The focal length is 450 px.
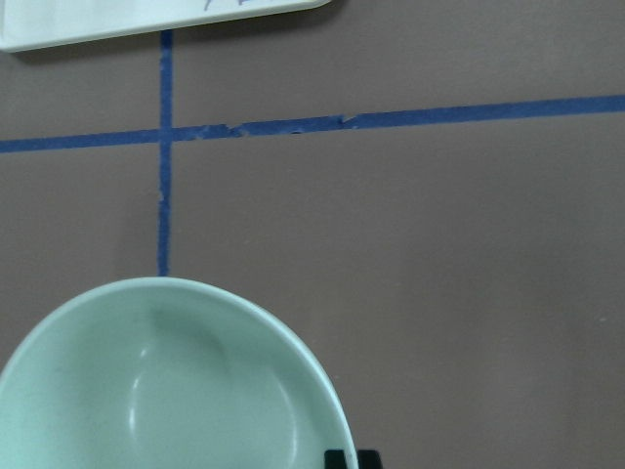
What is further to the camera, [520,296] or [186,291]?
[520,296]

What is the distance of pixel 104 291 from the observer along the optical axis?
0.176m

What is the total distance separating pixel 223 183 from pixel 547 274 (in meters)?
0.215

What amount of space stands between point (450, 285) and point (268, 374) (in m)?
0.137

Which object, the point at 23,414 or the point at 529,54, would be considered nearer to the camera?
the point at 23,414

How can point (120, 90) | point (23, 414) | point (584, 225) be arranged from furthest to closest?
point (120, 90) → point (584, 225) → point (23, 414)

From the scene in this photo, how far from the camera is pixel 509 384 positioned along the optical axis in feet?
0.866

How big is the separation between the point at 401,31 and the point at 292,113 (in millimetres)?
89

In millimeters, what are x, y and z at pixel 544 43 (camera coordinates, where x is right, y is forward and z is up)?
(140, 273, 115)

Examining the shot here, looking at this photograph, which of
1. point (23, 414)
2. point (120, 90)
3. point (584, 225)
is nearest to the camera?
point (23, 414)

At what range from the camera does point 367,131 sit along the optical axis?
0.295 meters

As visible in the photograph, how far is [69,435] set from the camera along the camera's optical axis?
186mm

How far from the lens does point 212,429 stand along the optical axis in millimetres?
192

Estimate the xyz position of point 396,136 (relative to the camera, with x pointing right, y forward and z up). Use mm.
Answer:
(53, 290, 62)

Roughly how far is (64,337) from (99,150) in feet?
0.668

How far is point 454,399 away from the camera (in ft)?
0.888

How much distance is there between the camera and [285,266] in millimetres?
302

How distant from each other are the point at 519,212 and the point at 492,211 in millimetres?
15

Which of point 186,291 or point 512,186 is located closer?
point 186,291

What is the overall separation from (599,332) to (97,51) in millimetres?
395

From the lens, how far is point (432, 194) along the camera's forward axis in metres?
0.282

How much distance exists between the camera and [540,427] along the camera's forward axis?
10.17 inches

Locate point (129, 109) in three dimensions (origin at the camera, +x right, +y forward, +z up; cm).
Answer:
(-13.8, 33.9, 9.2)
